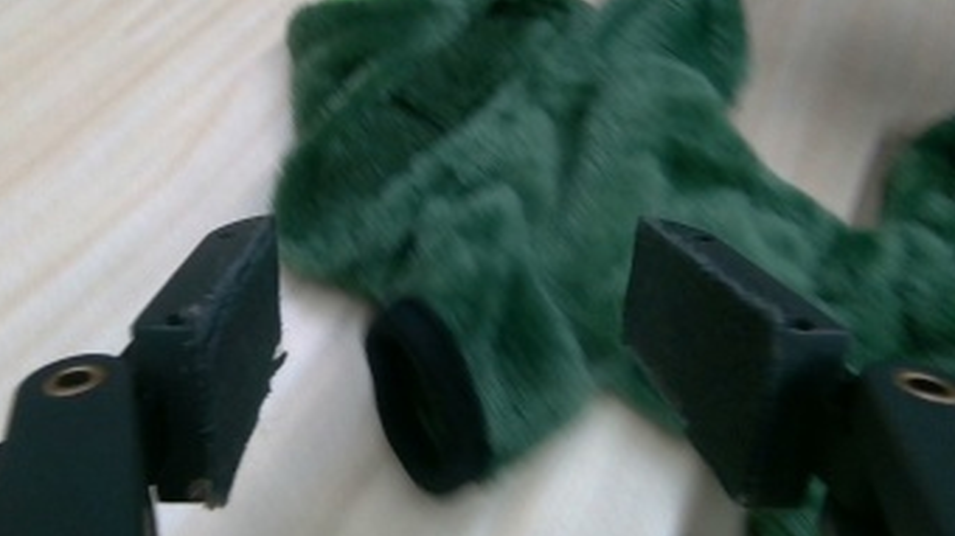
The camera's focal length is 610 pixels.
(1) Please estimate the real-world length of the black cuff at 425,397, taking its longest visible dimension. (in centimeters)
Solution: 4.7 cm.
